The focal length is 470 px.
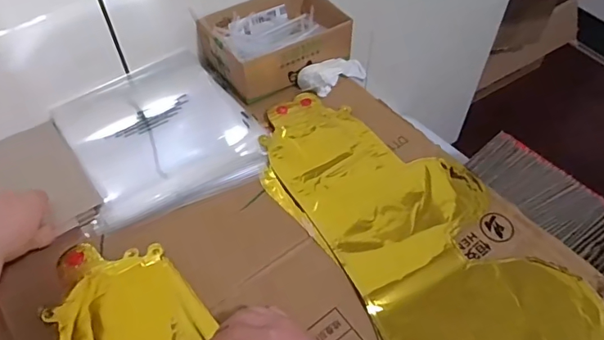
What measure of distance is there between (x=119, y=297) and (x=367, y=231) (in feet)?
0.879

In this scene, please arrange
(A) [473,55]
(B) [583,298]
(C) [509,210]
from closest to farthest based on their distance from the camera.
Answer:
(B) [583,298], (C) [509,210], (A) [473,55]

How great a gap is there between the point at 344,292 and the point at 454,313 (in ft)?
0.371

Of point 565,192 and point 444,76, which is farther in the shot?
point 444,76

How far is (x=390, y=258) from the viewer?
507 mm

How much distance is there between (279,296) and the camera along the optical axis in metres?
0.493

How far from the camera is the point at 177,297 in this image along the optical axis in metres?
0.483

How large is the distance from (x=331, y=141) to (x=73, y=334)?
1.161 ft

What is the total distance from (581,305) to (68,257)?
543 mm

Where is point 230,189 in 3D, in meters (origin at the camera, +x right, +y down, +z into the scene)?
(-0.086, 0.024, 0.578)

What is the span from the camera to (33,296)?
1.599ft

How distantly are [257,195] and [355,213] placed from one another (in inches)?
4.69

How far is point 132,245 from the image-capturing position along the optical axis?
0.527 m

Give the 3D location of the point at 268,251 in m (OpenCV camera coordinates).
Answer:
(-0.036, 0.090, 0.523)

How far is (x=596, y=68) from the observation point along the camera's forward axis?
2.115 meters

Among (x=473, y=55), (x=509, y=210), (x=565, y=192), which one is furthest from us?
(x=473, y=55)

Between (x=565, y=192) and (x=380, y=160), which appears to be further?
(x=565, y=192)

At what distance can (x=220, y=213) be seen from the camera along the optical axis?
1.826 ft

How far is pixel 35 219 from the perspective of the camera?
0.477 m

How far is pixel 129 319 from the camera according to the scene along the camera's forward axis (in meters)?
0.471

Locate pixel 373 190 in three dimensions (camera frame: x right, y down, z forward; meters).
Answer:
(0.087, 0.024, 0.566)

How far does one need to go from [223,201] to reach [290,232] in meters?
0.093

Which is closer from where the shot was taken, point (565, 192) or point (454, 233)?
point (454, 233)
